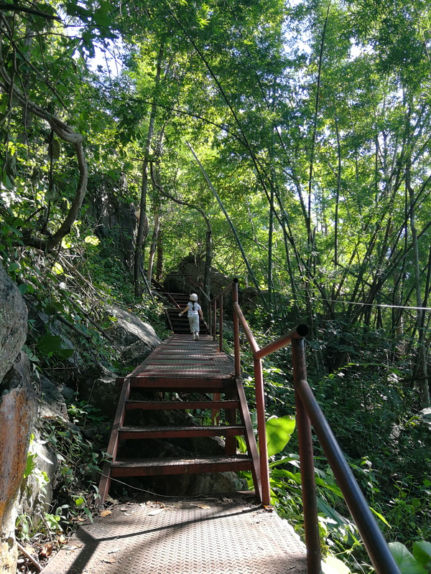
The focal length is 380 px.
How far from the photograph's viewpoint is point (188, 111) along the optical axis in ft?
28.4

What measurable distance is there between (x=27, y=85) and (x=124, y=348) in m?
3.20

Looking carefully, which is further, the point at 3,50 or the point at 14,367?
the point at 3,50

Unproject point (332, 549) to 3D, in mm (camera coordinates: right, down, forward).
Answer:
(764, 1708, 2471)

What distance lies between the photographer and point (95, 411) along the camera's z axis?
324cm

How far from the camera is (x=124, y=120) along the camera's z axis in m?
5.25

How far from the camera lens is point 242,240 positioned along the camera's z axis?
538 inches

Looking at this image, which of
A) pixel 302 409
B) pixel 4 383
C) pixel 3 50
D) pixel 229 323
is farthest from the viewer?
pixel 229 323

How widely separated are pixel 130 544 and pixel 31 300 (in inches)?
86.1

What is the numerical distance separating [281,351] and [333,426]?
2.28 meters

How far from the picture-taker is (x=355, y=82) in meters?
8.06

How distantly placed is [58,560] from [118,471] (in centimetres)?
78

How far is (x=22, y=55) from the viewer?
90.6 inches

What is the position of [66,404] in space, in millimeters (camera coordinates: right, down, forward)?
(-1204, 948, 3066)

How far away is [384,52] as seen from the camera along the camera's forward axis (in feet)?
22.6

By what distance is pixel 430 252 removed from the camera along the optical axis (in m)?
7.83

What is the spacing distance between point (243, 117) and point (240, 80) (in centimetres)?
64

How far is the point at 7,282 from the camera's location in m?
1.70

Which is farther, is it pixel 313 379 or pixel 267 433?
pixel 313 379

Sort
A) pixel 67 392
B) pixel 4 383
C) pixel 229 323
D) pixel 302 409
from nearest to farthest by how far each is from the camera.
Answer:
pixel 302 409
pixel 4 383
pixel 67 392
pixel 229 323

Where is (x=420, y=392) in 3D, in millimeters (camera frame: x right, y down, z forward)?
(4354, 2250, 8062)

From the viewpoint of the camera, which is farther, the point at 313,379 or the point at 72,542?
the point at 313,379

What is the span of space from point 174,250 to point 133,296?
872 cm
